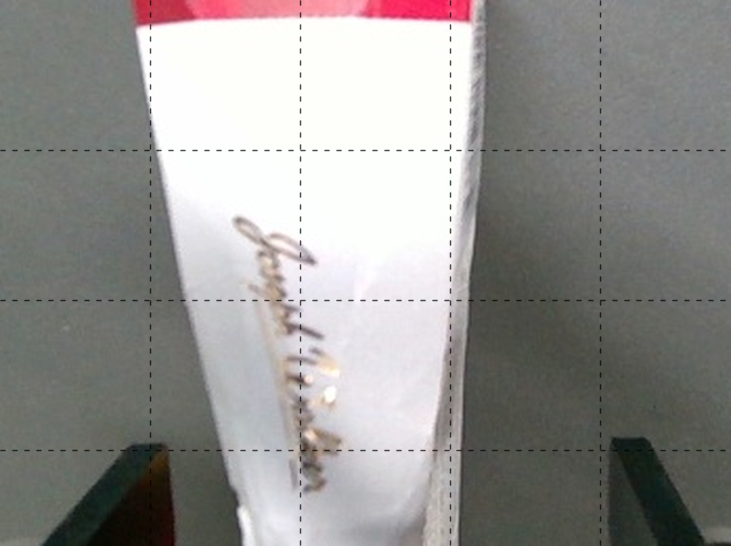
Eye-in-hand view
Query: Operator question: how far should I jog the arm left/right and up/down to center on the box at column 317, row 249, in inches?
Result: It needs 0.1 inches to the left and 2.3 inches up.
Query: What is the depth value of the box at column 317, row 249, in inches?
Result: Roughly 3.4 inches from the viewpoint.
